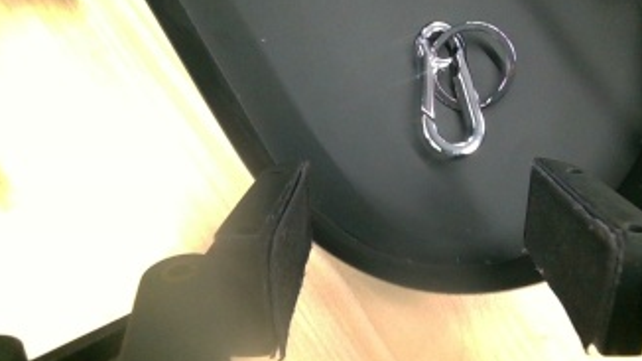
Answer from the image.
**Would a 1.8 centimeters slot accommodate the small silver carabiner clip @ (x=438, y=36) widthwise?
Options: No | Yes**
No

**Measure the small silver carabiner clip @ (x=438, y=36) for me, longest side.
Options: 5 centimeters | 3 centimeters | 7 centimeters | 2 centimeters**
5 centimeters

**From where this photo was taken, how far away is the small silver carabiner clip @ (x=438, y=36)?
Options: 16 centimeters | 22 centimeters**
16 centimeters

